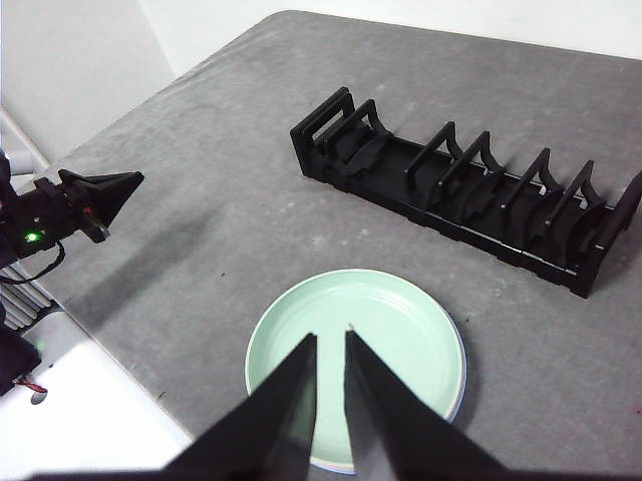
[request] What is the distance between the camera and the green plate at 401,346, in millimetres?
[reply] I'd estimate 454 millimetres.
[request] Is point 539,255 further away from the camera than the rack at 471,185?
[reply] no
[request] the depth at point 58,226, in millimetres?
[reply] Estimated at 491 millimetres.
[request] Distance from camera to point 560,330: does it exceed 1000 millimetres?
[reply] no
[request] I'm trying to figure out if point 420,388 or point 389,15 is closer to the camera. Which?
[reply] Point 420,388, I think.
[request] How far does the green plate at 401,346 sit from the rack at 471,185, in millimetres?
[reply] It comes to 227 millimetres.
